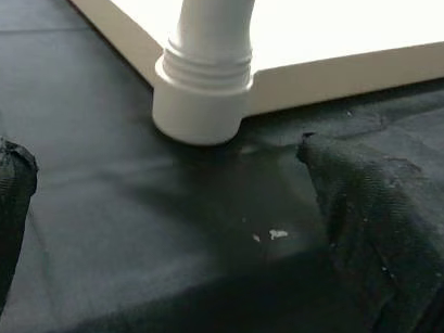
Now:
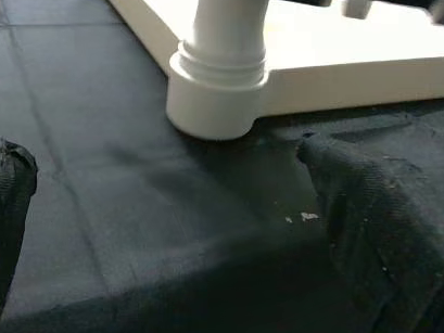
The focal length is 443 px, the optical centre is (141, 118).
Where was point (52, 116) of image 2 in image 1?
[15, 130]
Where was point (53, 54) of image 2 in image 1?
[20, 63]
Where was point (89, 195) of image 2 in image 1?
[49, 216]
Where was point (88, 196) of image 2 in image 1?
[47, 218]
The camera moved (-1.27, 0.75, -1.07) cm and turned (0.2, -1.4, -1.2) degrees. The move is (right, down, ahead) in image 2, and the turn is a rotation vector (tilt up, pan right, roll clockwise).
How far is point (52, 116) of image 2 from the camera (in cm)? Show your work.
Same point in image 1: (15, 130)
Lens distortion: small
With the camera's turn undone = (15, 130) rotated by (-0.2, 1.4, 1.2) degrees = (26, 129)
Disparity in x = 26 - 52 = -26 px
Pixels from centre = 26 - 141 = -115 px
Depth = (focal length * move right - pixels from centre * move ahead) / disparity = (443 * (-1.27) - (-115) * (-1.07)) / (-26) = (-562.61 - 123.05) / (-26) = -685.66 / (-26) = 26.4 cm
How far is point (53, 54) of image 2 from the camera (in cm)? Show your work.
Same point in image 1: (20, 63)
Lens distortion: small
With the camera's turn undone = (20, 63) rotated by (-0.2, 1.4, 1.2) degrees = (33, 63)
Disparity in x = 33 - 53 = -20 px
Pixels from centre = 33 - 141 = -108 px
Depth = (focal length * move right - pixels from centre * move ahead) / disparity = (443 * (-1.27) - (-108) * (-1.07)) / (-20) = (-562.61 - 115.56) / (-20) = -678.17 / (-20) = 33.9 cm
